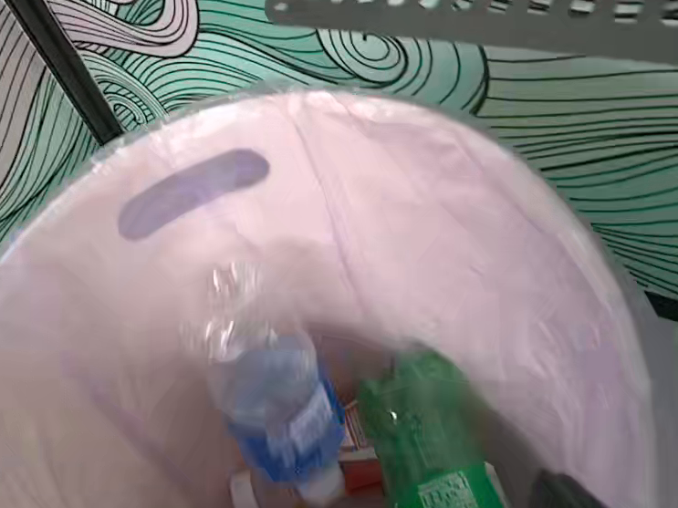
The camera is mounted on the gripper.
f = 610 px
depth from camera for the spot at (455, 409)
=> Estimated at 15.5 inches.
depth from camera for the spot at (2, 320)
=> Estimated at 10.7 inches.
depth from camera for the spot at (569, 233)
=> Estimated at 8.6 inches.
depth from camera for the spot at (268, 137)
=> Estimated at 12.2 inches.
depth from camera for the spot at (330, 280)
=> Estimated at 14.9 inches.
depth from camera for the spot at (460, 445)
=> Estimated at 15.1 inches.
